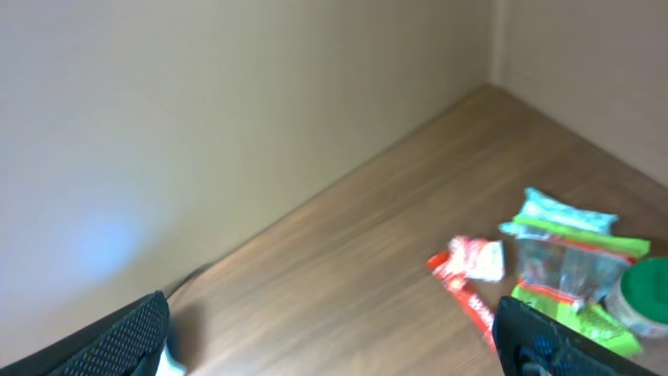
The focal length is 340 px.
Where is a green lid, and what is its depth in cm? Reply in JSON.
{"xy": [645, 277], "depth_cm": 38.8}
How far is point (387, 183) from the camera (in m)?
0.632
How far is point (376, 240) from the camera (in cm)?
57.6
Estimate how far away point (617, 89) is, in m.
0.469
